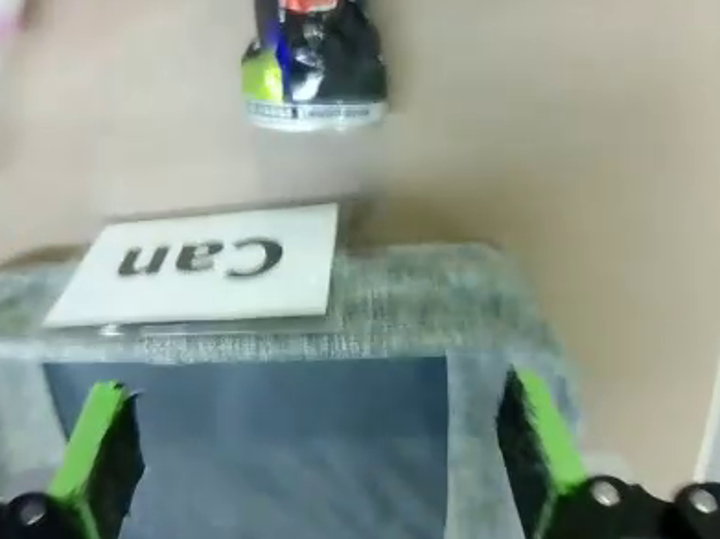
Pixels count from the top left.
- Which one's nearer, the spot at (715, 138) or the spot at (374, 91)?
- Going with the spot at (374, 91).
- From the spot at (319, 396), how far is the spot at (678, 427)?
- Roughly 19.2 cm.
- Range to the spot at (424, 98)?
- Roughly 27.6 cm.
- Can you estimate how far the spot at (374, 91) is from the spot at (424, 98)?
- Best guess: 4.7 cm.
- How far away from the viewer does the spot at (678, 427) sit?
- 32.5 cm or so.
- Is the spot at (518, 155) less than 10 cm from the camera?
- No
